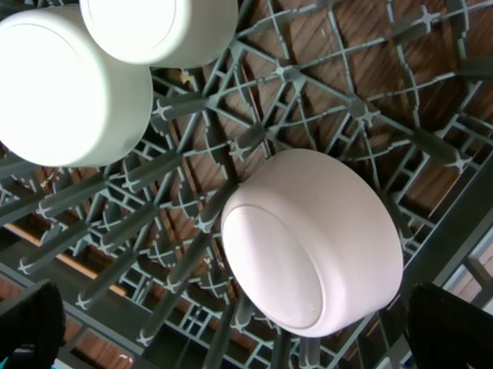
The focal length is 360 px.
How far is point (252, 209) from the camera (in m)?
0.208
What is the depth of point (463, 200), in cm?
25.1
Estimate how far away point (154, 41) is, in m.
0.175
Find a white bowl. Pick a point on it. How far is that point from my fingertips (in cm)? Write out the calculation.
Where the fingertips would meet: pixel (233, 301), depth ≈ 9.5 cm
White bowl: pixel (310, 236), depth ≈ 18.4 cm
Forward = object depth - fingertip depth = 18.4 - 9.5 = 8.9 cm
Right of the fingertips ≈ 3.9 cm
Down from the fingertips ≈ 0.0 cm
Straight-line distance = sqrt(forward^2 + right^2 + down^2) = sqrt(8.9^2 + 3.9^2 + 0.0^2) = 9.7 cm
